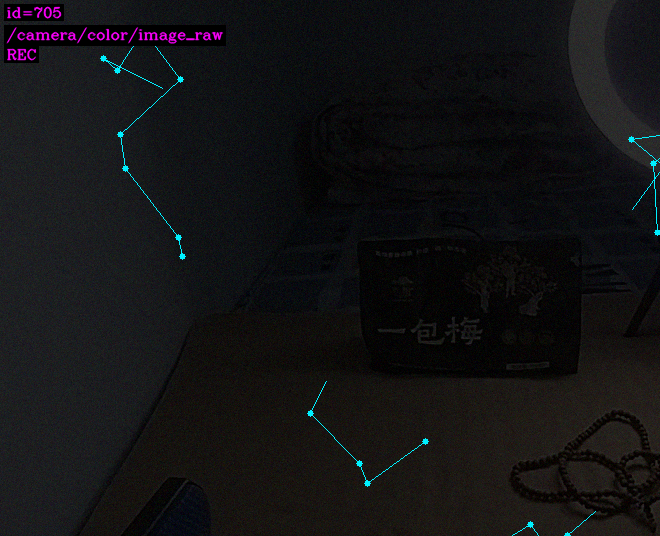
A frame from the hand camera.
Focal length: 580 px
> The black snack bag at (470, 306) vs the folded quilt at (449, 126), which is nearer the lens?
black snack bag
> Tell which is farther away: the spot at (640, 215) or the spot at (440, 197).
spot at (440, 197)
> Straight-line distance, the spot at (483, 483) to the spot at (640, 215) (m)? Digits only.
0.866
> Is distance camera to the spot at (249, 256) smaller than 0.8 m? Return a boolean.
false
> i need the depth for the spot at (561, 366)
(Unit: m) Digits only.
0.570
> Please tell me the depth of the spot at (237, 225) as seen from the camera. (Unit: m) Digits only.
0.963
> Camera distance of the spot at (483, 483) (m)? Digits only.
0.446
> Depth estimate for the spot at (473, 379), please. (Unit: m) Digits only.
0.592
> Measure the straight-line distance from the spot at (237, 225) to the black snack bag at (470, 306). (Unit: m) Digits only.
0.492
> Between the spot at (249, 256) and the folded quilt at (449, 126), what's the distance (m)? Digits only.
0.567
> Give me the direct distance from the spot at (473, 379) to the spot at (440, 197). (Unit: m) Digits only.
0.790
